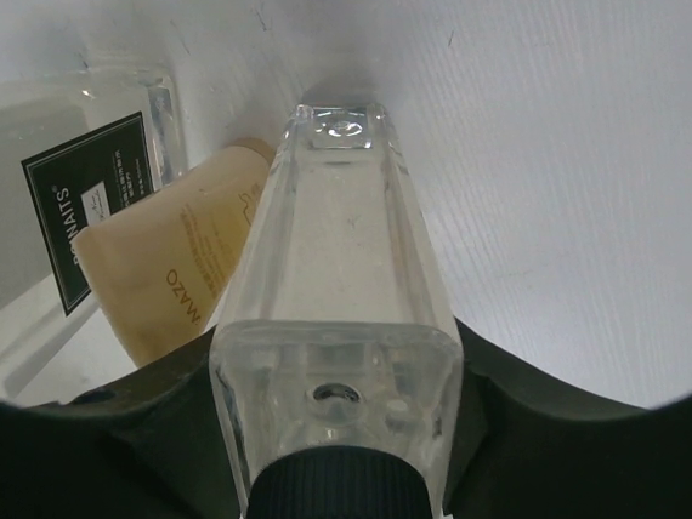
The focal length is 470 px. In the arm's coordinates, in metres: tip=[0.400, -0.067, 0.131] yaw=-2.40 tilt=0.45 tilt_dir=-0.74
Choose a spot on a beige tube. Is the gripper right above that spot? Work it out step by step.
Beige tube: pixel (175, 266)
Going straight down, the gripper lands at: (353, 198)
Error right in the picture ≈ -0.048 m
Error up in the picture ≈ 0.016 m (as if seen from straight overhead; perspective puts the point's pixel below the landing spot)
Picture right, in the arm's axes = (cos(yaw), sin(yaw)) = (cos(-2.40), sin(-2.40)) = (-0.737, -0.675)
Picture up, in the arm's axes = (-sin(yaw), cos(yaw)) = (0.675, -0.737)
Move = error right × picture right + error up × picture up = -0.048 × (-0.737, -0.675) + 0.016 × (0.675, -0.737) = (0.046, 0.021) m
New position = tip + move = (0.400, -0.067) + (0.046, 0.021) = (0.446, -0.046) m
Distance to move = √(0.046² + 0.021²) = 0.051 m
Lined up (within 0.02 m)? 0.051 ≥ 0.02, so no
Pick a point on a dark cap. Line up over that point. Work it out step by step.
Dark cap: pixel (341, 494)
Going straight down, the gripper lands at: (353, 198)
Error right in the picture ≈ 0.004 m
Error up in the picture ≈ 0.012 m (as if seen from straight overhead; perspective puts the point's pixel below the landing spot)
Picture right, in the arm's axes = (cos(yaw), sin(yaw)) = (cos(-2.40), sin(-2.40)) = (-0.737, -0.675)
Picture up, in the arm's axes = (-sin(yaw), cos(yaw)) = (0.675, -0.737)
Move = error right × picture right + error up × picture up = 0.004 × (-0.737, -0.675) + 0.012 × (0.675, -0.737) = (0.005, -0.012) m
New position = tip + move = (0.400, -0.067) + (0.005, -0.012) = (0.405, -0.079) m
Distance to move = √(0.005² + (-0.012)²) = 0.013 m
Lined up to begin with (within 0.02 m)? 0.013 < 0.02, so yes
